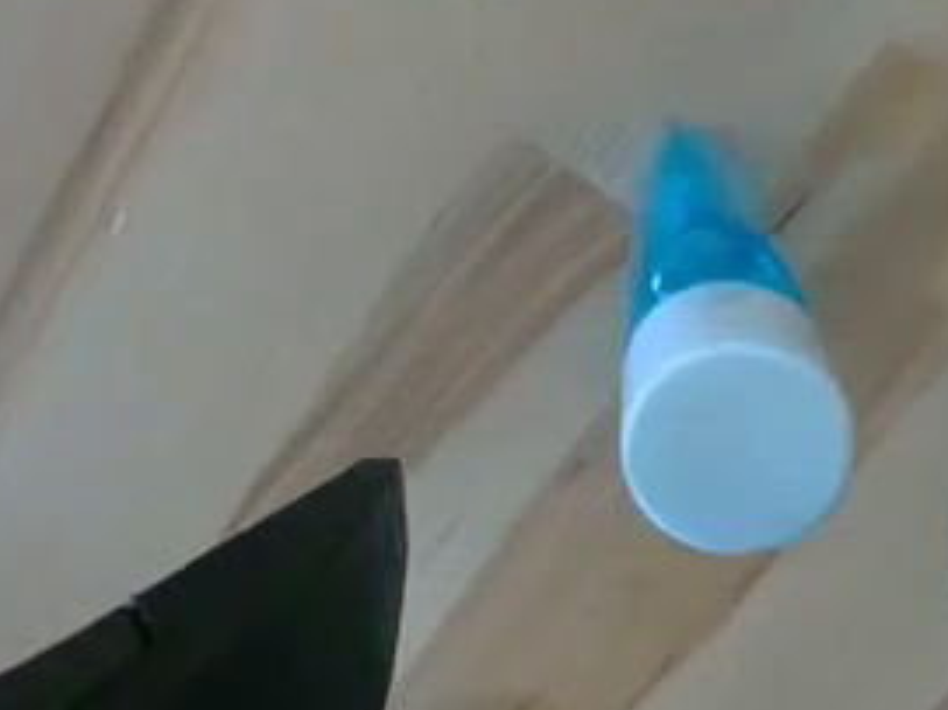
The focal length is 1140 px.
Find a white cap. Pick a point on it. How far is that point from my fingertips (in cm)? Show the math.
Where the fingertips would meet: pixel (692, 514), depth ≈ 11.0 cm
White cap: pixel (736, 417), depth ≈ 10.7 cm
Forward = object depth − fingertip depth = 10.7 − 11.0 = -0.3 cm
Right of the fingertips ≈ 0.4 cm
Down from the fingertips ≈ -1.0 cm
Distance = √(forward² + right² + down²) = √((-0.3)² + 0.4² + (-1.0)²) = 1.1 cm
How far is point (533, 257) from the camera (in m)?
0.202
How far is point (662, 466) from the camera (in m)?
0.108
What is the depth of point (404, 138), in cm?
19.7
